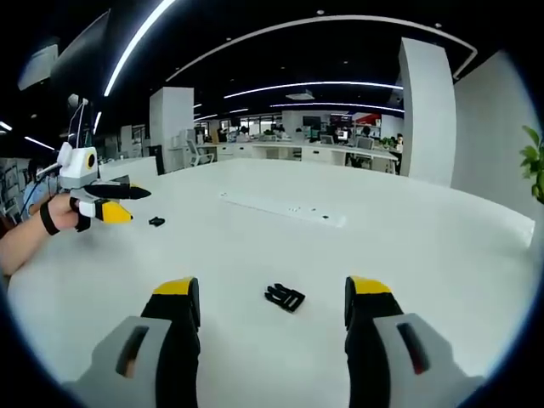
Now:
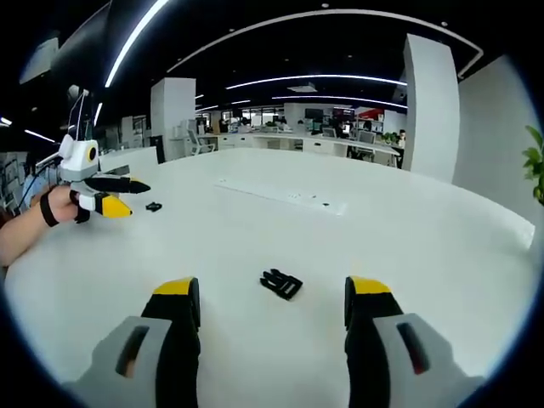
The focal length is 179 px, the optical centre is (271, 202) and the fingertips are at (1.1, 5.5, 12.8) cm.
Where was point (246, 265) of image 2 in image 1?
[250, 280]
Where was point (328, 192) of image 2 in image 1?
[327, 203]
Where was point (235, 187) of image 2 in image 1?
[236, 201]
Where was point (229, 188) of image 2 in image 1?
[230, 202]
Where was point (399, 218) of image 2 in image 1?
[398, 227]
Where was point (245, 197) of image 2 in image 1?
[245, 211]
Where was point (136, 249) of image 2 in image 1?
[139, 262]
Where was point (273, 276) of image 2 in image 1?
[277, 291]
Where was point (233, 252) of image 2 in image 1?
[236, 266]
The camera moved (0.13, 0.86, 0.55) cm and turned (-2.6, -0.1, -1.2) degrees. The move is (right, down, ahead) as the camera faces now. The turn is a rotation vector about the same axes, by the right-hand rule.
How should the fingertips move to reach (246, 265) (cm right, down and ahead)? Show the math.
Same point in image 1: (250, 280)
Lens distortion: small
With the camera's turn undone = (250, 280) rotated by (2.6, 0.1, 1.2) degrees = (249, 270)
Disparity in y = 270 - 265 = 5 px, too small to triangulate
Depth by eye ≈ 15.8 cm
Right of the camera ≈ -2.3 cm
Down from the camera ≈ 5.8 cm
Offset = (right, down, depth) - fingertips = (-2.3, 5.8, 15.8) - (1.1, 5.5, 12.8) = (-3.4, 0.3, 3.0) cm
Between the fingers? no
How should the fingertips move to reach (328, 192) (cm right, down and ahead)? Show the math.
Same point in image 1: (327, 203)
Lens distortion: small
With the camera's turn undone = (327, 203) rotated by (2.6, 0.1, 1.2) degrees = (327, 196)
Disparity in y = 196 - 192 = 4 px, too small to triangulate
Depth by eye ≈ 33.8 cm
Right of the camera ≈ 11.2 cm
Down from the camera ≈ -2.1 cm
Offset = (right, down, depth) - fingertips = (11.2, -2.1, 33.8) - (1.1, 5.5, 12.8) = (10.1, -7.6, 21.0) cm
Between the fingers? no
